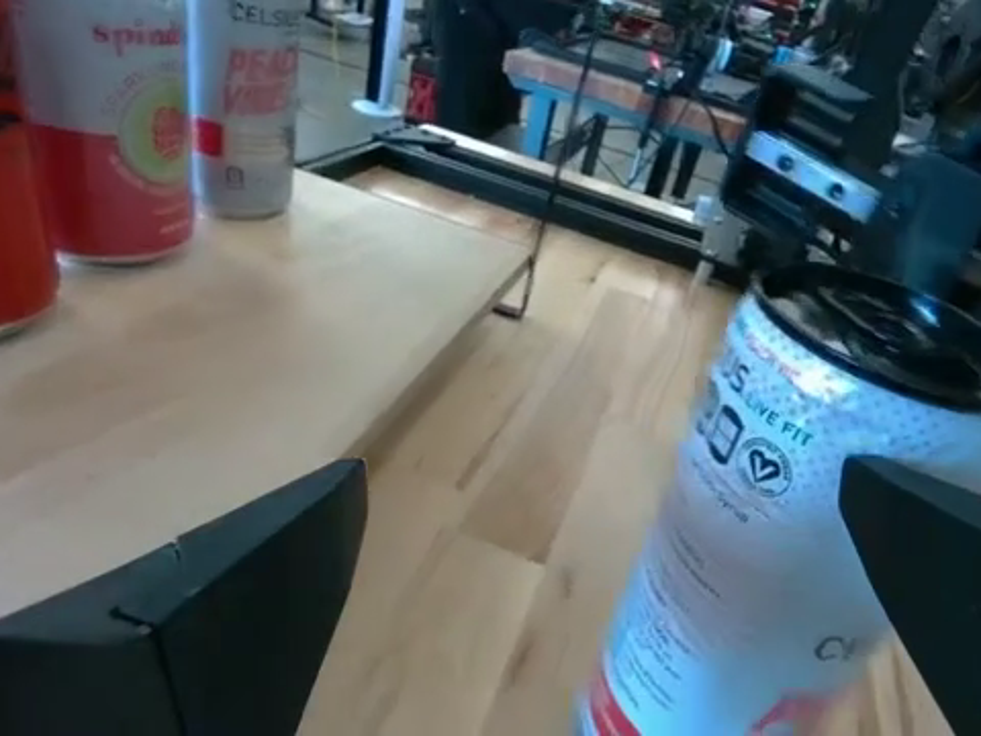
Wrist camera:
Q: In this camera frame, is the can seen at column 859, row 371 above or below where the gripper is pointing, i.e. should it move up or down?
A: up
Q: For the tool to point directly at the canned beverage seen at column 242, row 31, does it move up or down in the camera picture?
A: up
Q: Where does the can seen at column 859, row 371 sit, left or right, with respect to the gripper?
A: right
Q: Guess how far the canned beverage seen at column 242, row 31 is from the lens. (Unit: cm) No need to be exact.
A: 29
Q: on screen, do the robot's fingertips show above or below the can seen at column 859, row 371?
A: below
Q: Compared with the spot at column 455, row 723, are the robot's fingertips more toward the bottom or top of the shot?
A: top
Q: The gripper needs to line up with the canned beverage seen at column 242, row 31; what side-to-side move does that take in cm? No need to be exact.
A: left by 15
